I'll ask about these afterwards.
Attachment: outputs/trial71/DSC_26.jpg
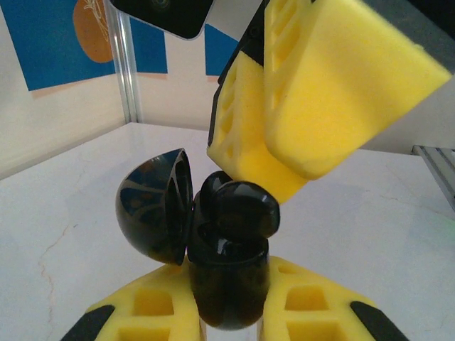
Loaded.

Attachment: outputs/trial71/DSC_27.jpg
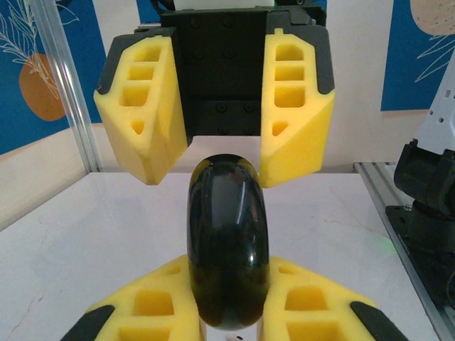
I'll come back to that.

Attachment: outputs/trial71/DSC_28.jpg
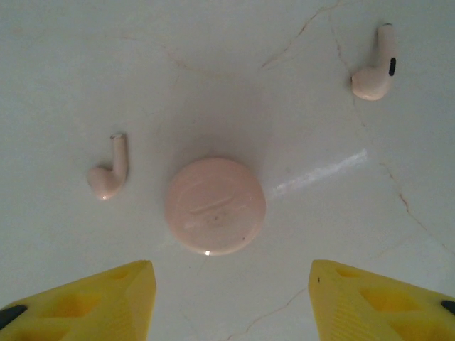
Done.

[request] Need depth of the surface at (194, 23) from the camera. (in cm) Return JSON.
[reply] {"result_cm": 12.1}
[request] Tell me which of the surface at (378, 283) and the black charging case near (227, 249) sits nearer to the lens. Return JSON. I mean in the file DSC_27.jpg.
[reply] {"result": "black charging case near (227, 249)"}
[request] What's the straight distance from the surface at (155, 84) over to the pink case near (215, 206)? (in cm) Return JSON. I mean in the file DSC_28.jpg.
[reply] {"result_cm": 6.3}
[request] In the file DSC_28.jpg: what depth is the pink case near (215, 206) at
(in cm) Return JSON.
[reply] {"result_cm": 12.8}
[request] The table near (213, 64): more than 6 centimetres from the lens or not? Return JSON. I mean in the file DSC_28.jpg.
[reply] {"result": true}
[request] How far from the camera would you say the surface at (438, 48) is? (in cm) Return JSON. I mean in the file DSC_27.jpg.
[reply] {"result_cm": 55.4}
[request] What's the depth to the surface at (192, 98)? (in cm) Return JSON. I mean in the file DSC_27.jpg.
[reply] {"result_cm": 15.7}
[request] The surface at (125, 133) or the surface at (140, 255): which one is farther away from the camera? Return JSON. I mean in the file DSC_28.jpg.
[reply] {"result": "surface at (140, 255)"}
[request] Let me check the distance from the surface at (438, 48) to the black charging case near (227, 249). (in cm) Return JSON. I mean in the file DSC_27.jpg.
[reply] {"result_cm": 69.9}
